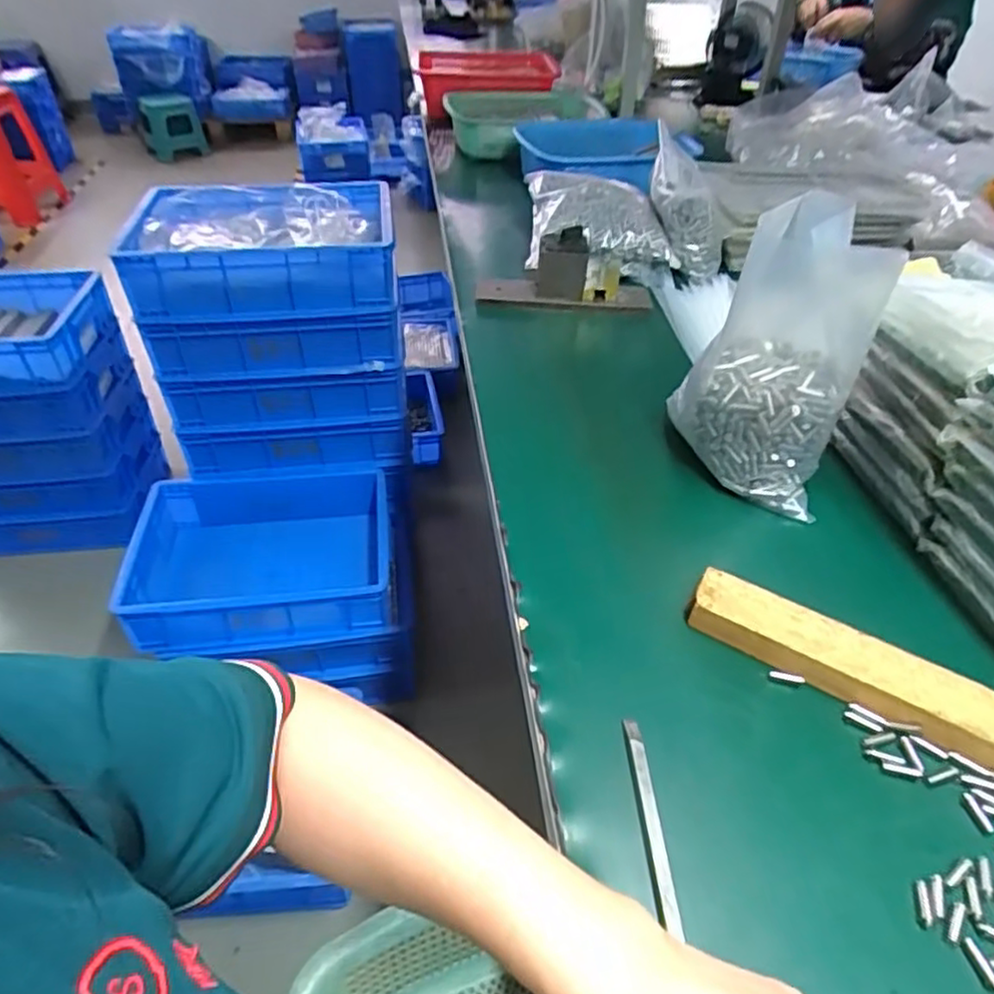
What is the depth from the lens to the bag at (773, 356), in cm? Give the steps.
Opposite edges: (836, 194), (729, 490)
True size across the line of sight ≈ 25.0 cm
Size in pixels = √((836 - 729)² + (490 - 194)²) = 315 px
Focal length ≈ 690 px
Depth = focal length · true size / size in pixels = 690 · 25.0 / 315 = 54.8 cm
